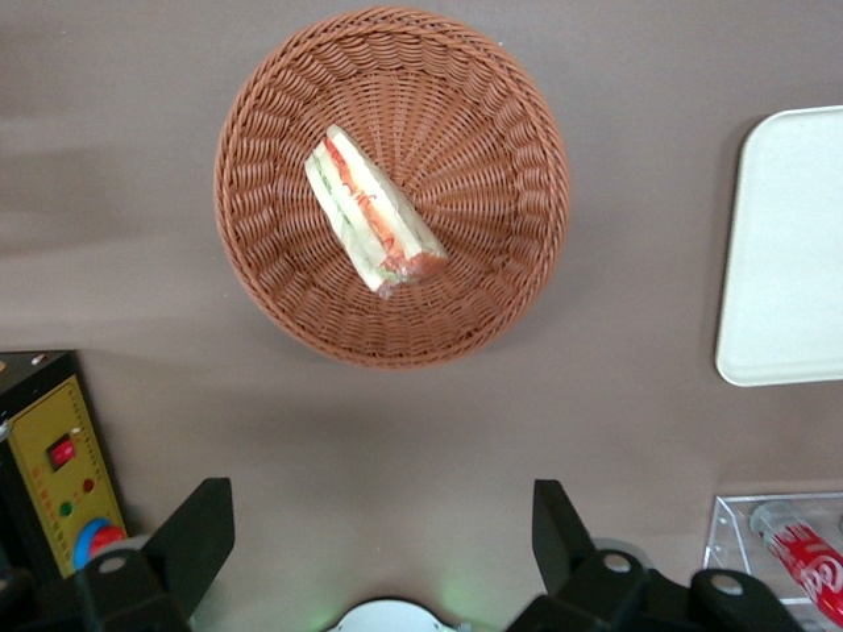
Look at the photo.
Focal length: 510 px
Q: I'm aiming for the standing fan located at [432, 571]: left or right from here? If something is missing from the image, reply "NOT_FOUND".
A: NOT_FOUND
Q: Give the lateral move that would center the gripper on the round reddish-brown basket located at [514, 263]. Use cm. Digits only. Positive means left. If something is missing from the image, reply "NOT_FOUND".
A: -9.5
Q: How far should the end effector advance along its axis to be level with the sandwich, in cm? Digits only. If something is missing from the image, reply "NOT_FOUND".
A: 23.7
